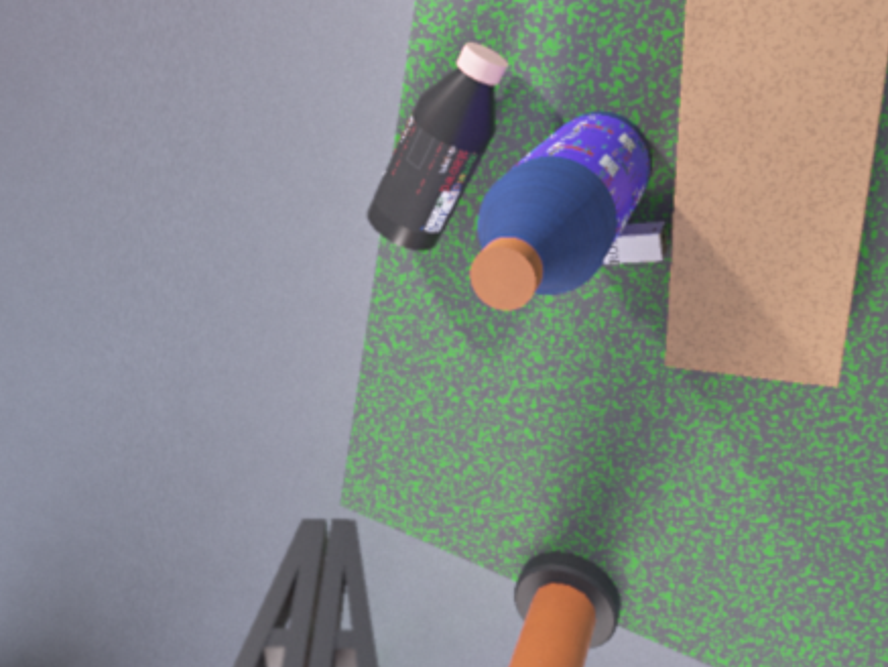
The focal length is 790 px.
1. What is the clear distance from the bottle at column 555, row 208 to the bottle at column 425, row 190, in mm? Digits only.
35
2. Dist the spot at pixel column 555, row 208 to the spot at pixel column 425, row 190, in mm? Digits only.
172
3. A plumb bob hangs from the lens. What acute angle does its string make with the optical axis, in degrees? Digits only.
33
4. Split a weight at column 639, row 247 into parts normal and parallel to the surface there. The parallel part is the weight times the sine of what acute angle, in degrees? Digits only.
1
